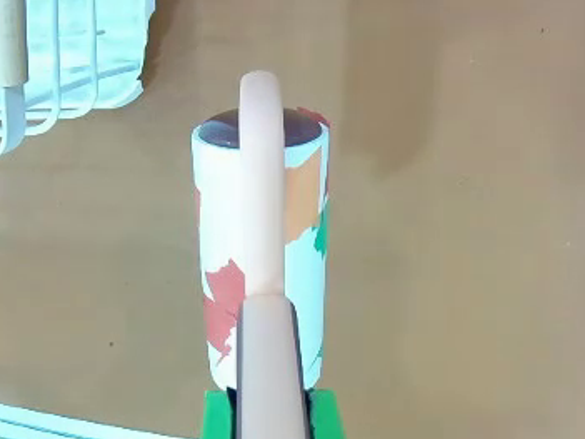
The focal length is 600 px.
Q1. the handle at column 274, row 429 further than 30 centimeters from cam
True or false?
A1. False.

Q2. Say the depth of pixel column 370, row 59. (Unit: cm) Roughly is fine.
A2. 33 centimeters.

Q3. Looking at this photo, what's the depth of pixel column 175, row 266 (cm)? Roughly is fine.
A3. 40 centimeters.

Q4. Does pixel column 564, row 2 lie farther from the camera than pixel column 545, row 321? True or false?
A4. False.

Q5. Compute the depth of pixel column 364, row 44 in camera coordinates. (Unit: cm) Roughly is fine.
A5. 33 centimeters.

